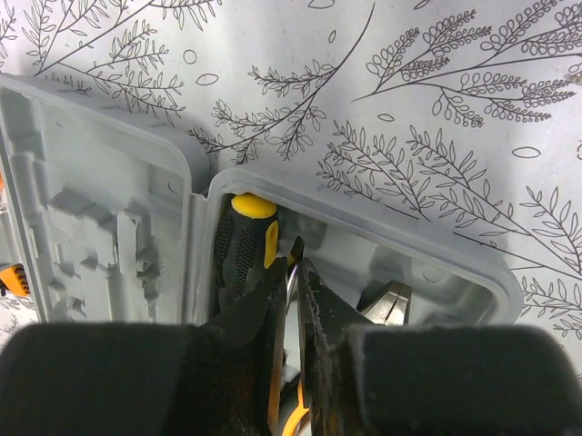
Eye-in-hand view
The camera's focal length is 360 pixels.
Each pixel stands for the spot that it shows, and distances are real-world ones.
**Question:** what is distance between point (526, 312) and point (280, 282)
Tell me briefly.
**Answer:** Around 10.1 centimetres, point to point.

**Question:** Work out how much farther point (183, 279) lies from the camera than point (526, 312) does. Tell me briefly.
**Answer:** Close to 3.2 centimetres.

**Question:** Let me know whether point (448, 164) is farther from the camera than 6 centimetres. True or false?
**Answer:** true

